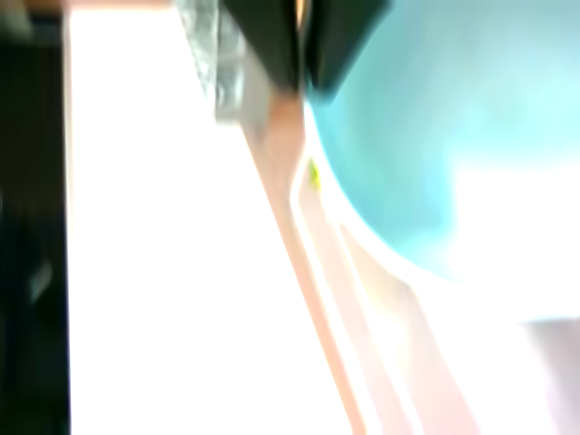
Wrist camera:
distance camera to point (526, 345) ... 0.256 m
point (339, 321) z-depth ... 0.315 m
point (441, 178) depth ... 0.127 m
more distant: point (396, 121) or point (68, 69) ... point (68, 69)
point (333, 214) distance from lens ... 0.367 m
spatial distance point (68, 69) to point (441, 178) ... 1.084 m
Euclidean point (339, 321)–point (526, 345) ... 0.133 m
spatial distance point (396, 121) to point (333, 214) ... 0.244 m
